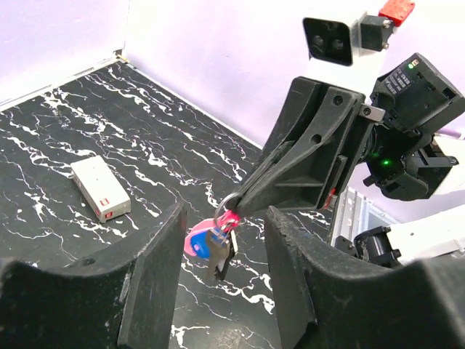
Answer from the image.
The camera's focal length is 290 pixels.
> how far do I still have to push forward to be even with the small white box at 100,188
0.210 meters.
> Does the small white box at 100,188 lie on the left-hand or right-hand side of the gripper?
Left.
